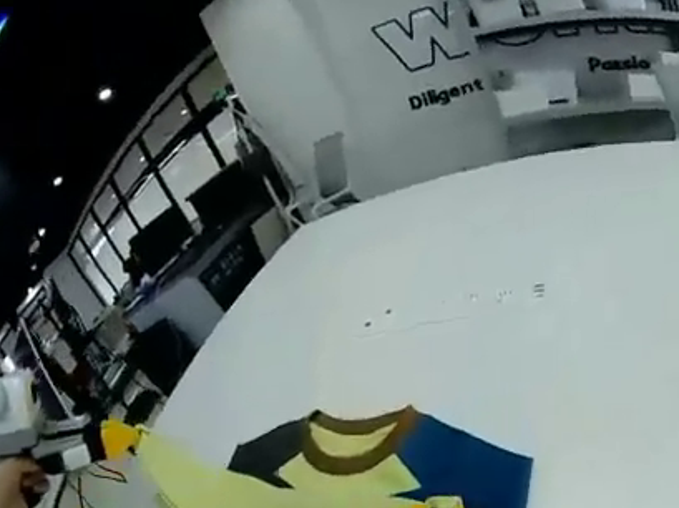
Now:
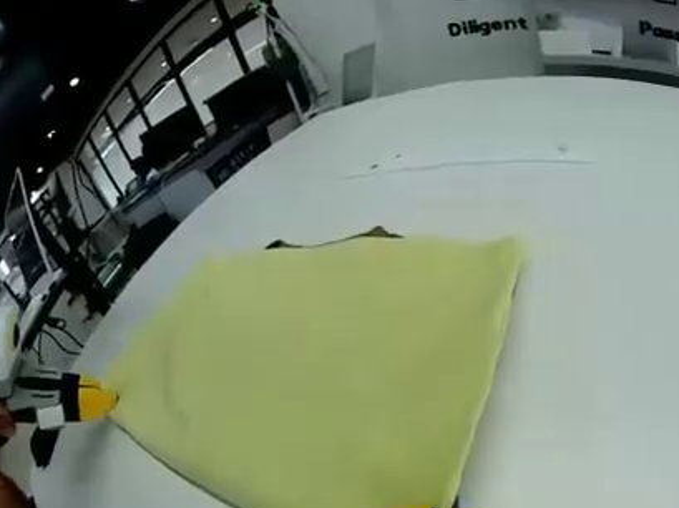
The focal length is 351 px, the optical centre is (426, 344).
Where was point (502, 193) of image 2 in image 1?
[488, 359]
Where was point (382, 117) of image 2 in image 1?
[364, 240]
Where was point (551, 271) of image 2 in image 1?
[536, 452]
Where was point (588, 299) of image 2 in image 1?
[566, 477]
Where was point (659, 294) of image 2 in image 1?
[626, 458]
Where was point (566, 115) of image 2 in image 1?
[538, 224]
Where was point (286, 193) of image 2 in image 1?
[290, 350]
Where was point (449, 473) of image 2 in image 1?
out of view
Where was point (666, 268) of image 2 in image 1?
[634, 426]
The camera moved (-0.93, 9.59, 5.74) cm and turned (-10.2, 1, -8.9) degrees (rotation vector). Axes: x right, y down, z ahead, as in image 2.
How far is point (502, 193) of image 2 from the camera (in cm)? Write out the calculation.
In image 1: (488, 359)
Lens distortion: too large to triangulate
Depth ≈ 28.2 cm
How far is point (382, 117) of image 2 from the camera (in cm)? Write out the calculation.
In image 1: (364, 240)
Lens distortion: too large to triangulate
Depth ≈ 57.1 cm
